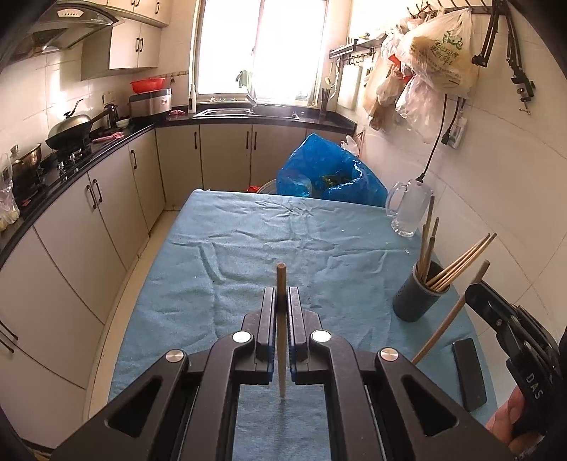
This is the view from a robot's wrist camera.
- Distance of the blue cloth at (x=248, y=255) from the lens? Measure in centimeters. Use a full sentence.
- Relative to the camera, the blue cloth at (x=248, y=255) sits at a depth of 43.9cm.
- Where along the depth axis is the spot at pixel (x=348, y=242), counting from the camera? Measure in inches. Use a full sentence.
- Relative to the camera, the spot at pixel (x=348, y=242) sits at a depth of 20.1in.
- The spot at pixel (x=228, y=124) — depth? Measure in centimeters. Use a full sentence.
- The spot at pixel (x=228, y=124) is at a depth of 129.6cm.
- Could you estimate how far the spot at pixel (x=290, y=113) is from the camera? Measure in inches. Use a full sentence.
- The range from the camera to the spot at pixel (x=290, y=113) is 57.1in.
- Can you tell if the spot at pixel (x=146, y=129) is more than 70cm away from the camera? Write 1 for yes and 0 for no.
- 1
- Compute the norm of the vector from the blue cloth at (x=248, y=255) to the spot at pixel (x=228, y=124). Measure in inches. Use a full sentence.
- distance from the blue cloth at (x=248, y=255) to the spot at pixel (x=228, y=124) is roughly 47.4in
